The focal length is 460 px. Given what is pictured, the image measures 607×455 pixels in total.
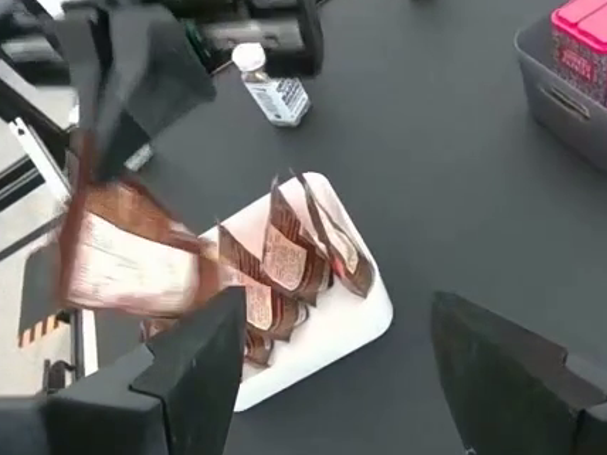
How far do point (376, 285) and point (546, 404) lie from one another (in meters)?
0.26

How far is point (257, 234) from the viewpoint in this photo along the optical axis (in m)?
0.38

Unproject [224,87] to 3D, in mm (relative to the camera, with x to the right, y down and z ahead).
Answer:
(-115, -204, 662)

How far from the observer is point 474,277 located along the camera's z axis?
380mm

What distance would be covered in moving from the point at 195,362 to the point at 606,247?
0.38 m

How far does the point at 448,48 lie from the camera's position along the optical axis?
0.52 metres

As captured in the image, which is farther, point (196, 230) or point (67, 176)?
point (67, 176)

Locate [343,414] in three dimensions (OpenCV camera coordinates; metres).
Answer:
(0.032, 0.151, 0.368)

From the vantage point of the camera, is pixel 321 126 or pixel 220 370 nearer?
pixel 220 370

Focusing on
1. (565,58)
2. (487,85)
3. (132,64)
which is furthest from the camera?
(487,85)

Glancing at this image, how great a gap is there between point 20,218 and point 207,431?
2.73 meters

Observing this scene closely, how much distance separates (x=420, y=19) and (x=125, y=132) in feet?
1.55

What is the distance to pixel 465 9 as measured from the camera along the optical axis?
1.777 feet

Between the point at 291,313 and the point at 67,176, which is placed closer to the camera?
the point at 291,313

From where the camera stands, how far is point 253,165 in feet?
1.82

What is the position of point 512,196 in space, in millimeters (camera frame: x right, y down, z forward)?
(183, -27, 403)

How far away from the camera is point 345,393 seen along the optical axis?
0.38 m

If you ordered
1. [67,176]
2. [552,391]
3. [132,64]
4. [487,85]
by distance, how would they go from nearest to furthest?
[552,391]
[132,64]
[487,85]
[67,176]

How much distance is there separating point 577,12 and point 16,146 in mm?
3131

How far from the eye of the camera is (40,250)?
2.13 m

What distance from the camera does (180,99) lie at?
234mm

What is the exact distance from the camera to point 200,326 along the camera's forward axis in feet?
0.27

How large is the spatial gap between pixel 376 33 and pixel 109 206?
0.48m
